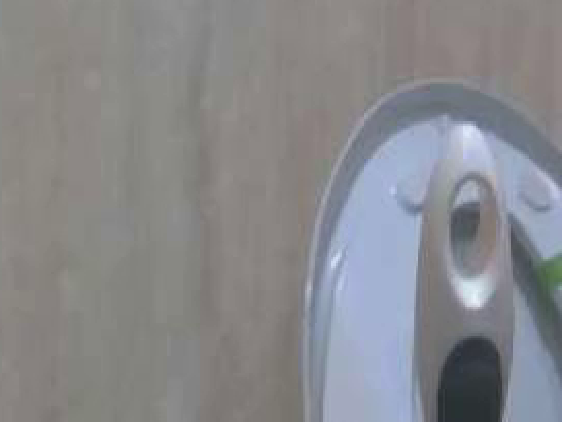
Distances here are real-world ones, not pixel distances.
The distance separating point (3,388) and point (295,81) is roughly 17 inches.
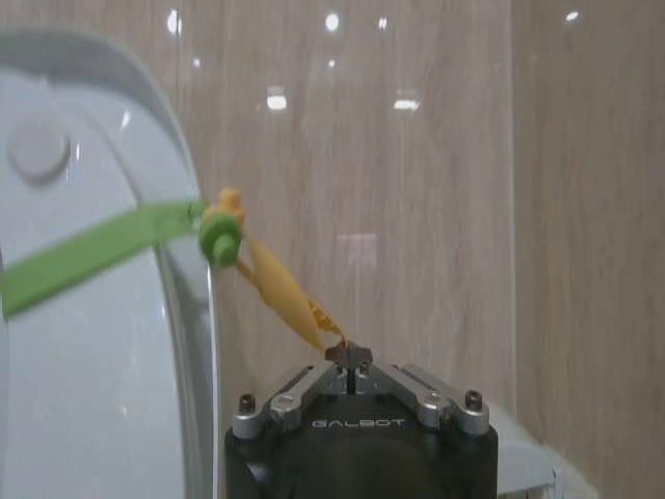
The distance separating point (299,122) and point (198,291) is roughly 19 inches.
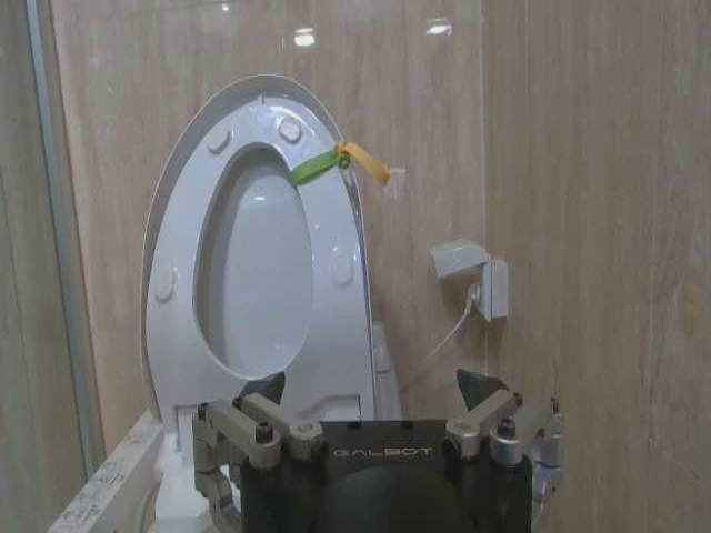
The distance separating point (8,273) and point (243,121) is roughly 26 inches.
